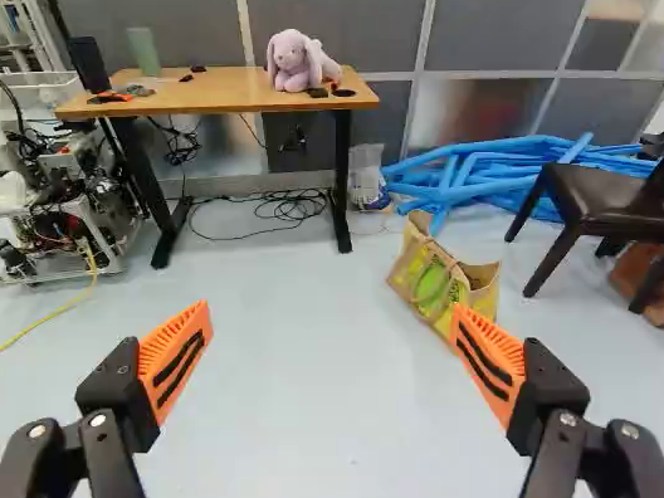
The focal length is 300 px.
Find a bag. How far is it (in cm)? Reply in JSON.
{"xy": [428, 278], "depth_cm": 116.8}
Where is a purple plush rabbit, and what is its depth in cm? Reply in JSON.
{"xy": [299, 64], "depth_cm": 104.1}
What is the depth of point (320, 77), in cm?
107.2
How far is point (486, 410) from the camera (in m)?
0.945
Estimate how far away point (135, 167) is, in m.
1.236
